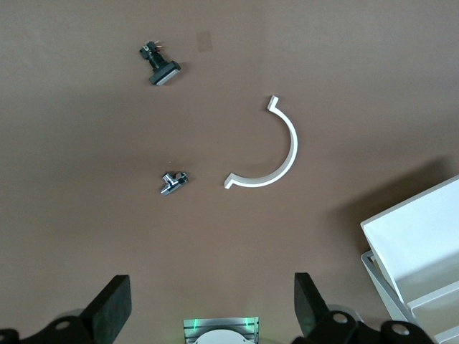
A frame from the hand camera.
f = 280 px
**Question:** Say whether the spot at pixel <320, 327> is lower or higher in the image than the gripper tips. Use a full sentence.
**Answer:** In the image, the spot at pixel <320, 327> appears lower than the gripper tips.

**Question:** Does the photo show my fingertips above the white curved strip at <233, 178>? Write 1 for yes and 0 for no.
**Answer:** 0.

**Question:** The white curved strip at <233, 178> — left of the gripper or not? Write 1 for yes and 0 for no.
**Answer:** 0

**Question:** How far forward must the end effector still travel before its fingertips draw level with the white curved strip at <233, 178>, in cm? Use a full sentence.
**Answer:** The forward distance from the fingertips along the tool axis to the white curved strip at <233, 178> is 37.7 centimetres.

